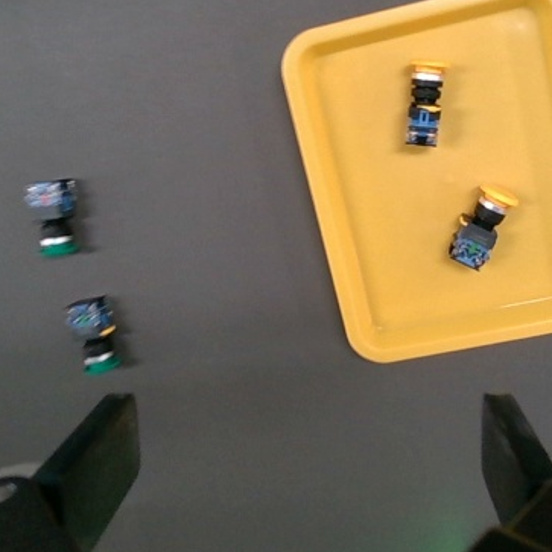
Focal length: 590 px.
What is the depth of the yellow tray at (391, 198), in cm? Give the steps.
True span ≈ 33.2 cm
Edge pixels: (419, 3), (485, 344)
Span in the image = √((485 − 419)² + (344 − 3)²) = 347 px
Distance from the camera = focal length × true span ÷ span in the image = 590 × 33.2 ÷ 347 = 56.4 cm
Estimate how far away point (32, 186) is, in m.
0.628
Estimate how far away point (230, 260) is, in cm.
62.3
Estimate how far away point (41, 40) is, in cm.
59.6
